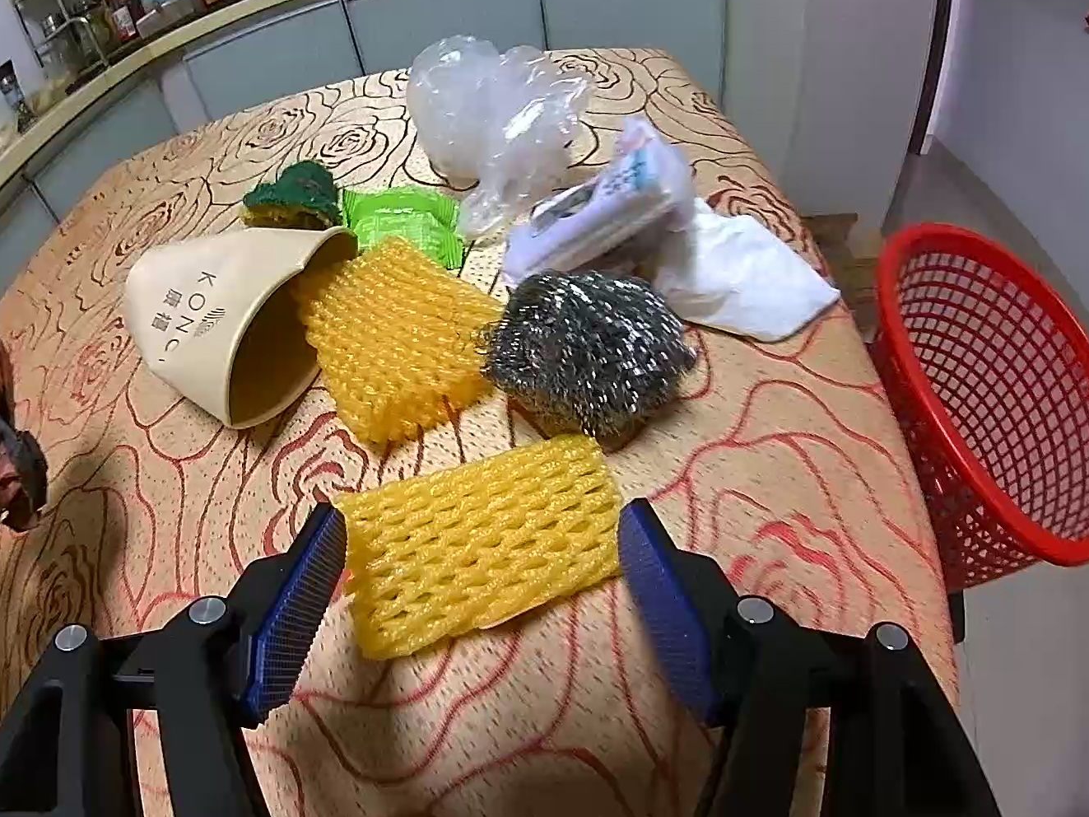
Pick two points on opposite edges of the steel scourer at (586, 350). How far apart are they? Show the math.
Physical span ≈ 5.1 cm
Edge pixels: (521, 282), (650, 418)
Span in the image = √((650 − 521)² + (418 − 282)²) = 187 px
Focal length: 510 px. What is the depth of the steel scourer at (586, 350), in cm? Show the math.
Depth = focal length × physical span ÷ span in the image = 510 × 5.1 ÷ 187 = 13.9 cm
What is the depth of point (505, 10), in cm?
75.4
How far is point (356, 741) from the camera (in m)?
0.108
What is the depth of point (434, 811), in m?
0.094
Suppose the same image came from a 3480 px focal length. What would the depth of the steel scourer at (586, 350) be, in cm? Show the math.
Depth = focal length × physical span ÷ span in the image = 3480 × 5.1 ÷ 187 = 94.9 cm
